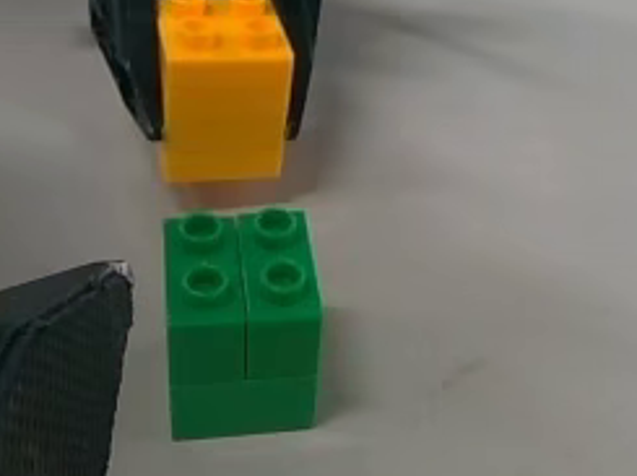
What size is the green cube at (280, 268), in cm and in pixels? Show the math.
True span ≈ 3.6 cm
Endpoints: (278, 208), (284, 377)
Apparent span = √((284 - 278)² + (377 - 208)²) = 169 px
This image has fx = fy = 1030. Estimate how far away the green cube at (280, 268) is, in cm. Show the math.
Depth = focal length · true span / apparent span = 1030 · 3.6 / 169 = 21.9 cm
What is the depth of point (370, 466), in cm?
21.9
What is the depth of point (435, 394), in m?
0.24
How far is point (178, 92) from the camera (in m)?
0.25
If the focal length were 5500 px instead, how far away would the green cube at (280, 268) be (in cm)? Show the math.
Depth = focal length · true span / apparent span = 5500 · 3.6 / 169 = 117.2 cm
